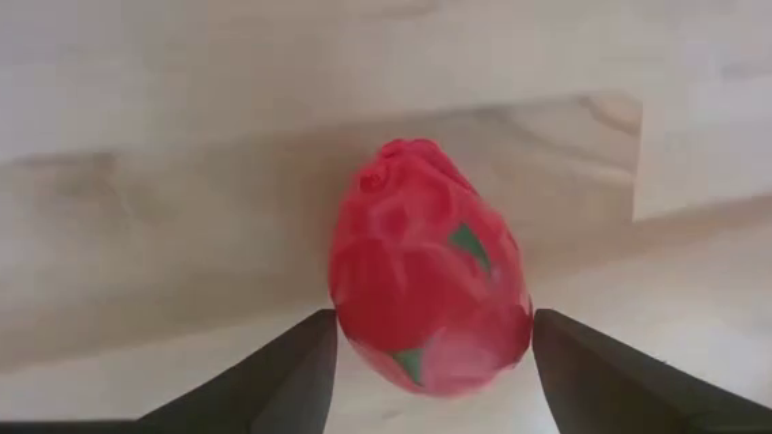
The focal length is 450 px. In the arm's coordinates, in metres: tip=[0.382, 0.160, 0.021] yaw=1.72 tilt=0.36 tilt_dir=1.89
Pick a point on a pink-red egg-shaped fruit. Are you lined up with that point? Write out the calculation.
Pink-red egg-shaped fruit: pixel (428, 265)
Spot straight below the gripper: (444, 323)
Gap right in the picture ≈ -0.008 m
Gap up in the picture ≈ 0.018 m
Picture right, in the arm's axes = (cos(yaw), sin(yaw)) = (cos(1.72), sin(1.72)) = (-0.149, 0.989)
Picture up, in the arm's axes = (-sin(yaw), cos(yaw)) = (-0.989, -0.149)
Move = gap right × picture right + gap up × picture up = -0.008 × (-0.149, 0.989) + 0.018 × (-0.989, -0.149) = (-0.017, -0.011) m
Goal = tip + move = (0.382, 0.160) + (-0.017, -0.011) = (0.365, 0.149) m
Distance to move = √((-0.017)² + (-0.011)²) = 0.02025 m
Lined up (within 0.02 m)? 0.02025 ≥ 0.02, so no
